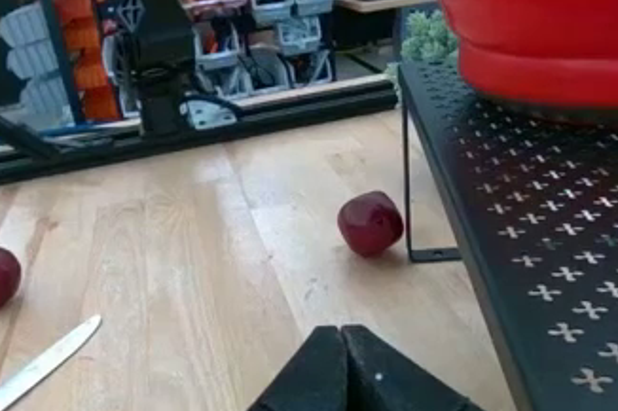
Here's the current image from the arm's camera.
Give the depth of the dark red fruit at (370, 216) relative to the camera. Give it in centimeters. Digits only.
42.5

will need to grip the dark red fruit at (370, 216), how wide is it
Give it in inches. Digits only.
1.6

